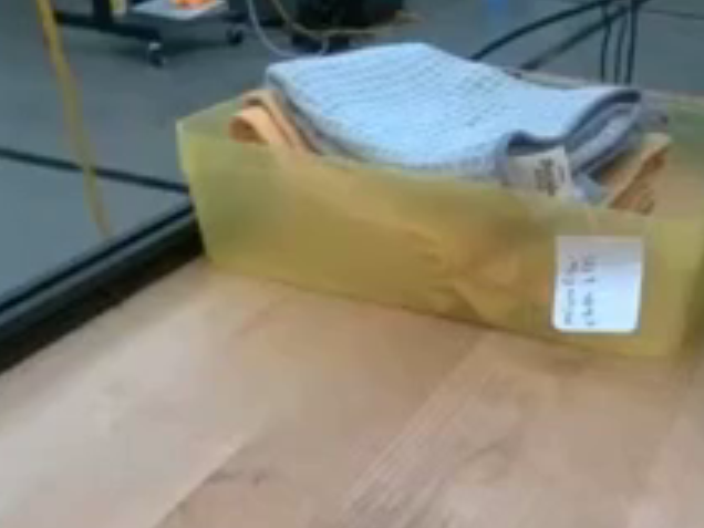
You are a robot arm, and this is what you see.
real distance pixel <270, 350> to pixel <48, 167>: 3.087 m
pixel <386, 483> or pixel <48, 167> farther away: pixel <48, 167>
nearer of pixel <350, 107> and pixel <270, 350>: pixel <270, 350>
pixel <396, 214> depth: 0.485 m
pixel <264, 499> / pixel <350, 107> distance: 0.237 m
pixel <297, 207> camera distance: 0.508 m
